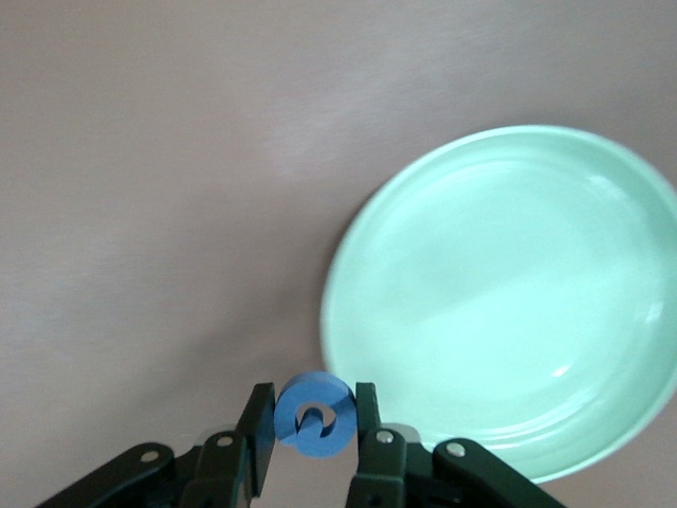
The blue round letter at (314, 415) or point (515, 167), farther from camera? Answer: point (515, 167)
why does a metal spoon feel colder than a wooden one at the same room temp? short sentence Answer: Metal conducts heat away from your hand faster than wood does.
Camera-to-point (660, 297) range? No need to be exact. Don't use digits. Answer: two hundred twenty-six millimetres
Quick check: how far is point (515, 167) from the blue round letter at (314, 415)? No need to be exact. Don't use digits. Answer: one hundred sixty-one millimetres
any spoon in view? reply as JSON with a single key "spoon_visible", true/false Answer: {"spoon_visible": false}
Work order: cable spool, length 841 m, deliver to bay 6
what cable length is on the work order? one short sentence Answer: The cable length is 841 m.
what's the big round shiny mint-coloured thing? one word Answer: Plate
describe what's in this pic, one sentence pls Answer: A black two-finger gripper holds a small blue ring-shaped piece beside a pale green round plate on a plain greyish surface.
